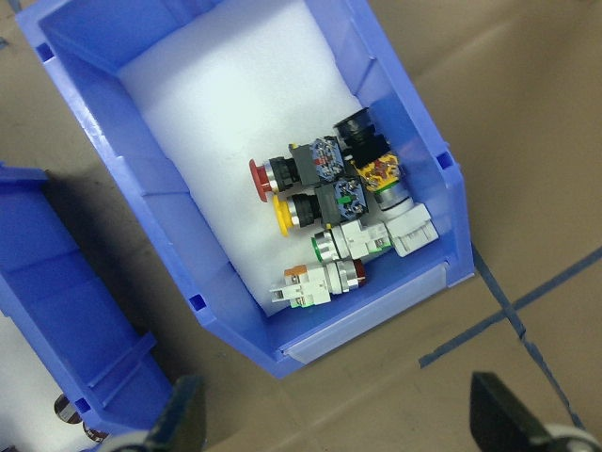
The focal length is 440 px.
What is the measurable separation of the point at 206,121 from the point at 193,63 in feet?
0.167

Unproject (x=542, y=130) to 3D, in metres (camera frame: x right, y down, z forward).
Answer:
(0.225, -0.090, 0.412)

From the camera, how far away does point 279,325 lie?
1.293ft

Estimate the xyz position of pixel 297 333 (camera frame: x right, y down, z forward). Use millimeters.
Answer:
(-6, 93, 374)

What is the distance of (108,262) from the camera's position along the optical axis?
1.404 ft

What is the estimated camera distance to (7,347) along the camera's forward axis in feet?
1.339

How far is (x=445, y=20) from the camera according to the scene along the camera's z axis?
0.402 meters

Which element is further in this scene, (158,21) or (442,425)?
(442,425)

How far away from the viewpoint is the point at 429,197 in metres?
0.337

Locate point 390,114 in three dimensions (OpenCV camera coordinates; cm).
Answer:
(6.3, -8.1, 31.9)

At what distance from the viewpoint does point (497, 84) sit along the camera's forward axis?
40.8 centimetres

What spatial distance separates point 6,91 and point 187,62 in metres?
0.185

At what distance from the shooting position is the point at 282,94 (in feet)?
1.267

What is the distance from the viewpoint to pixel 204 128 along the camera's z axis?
1.278 ft

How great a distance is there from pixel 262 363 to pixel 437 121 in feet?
0.891

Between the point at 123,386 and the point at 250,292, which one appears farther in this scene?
the point at 250,292

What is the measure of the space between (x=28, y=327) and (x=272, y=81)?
0.269m

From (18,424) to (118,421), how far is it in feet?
0.582

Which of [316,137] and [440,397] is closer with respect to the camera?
[316,137]

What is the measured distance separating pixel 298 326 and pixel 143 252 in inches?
6.75

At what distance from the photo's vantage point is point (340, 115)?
0.386 meters
